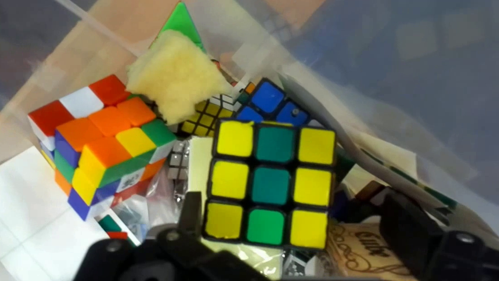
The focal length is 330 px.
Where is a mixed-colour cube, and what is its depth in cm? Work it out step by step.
Pixel: (271, 176)
Opposite edges: (208, 177), (332, 191)
Apparent size = sqrt((332 - 208)^2 + (191 - 177)^2) = 125 px
Physical size: about 5.4 cm
Distance from the camera = focal length * physical size / apparent size = 330 * 5.4 / 125 = 14.3 cm
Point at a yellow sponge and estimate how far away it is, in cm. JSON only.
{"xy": [175, 75], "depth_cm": 18.2}
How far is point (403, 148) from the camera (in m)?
0.17
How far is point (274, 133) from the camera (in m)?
0.14
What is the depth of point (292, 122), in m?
0.20
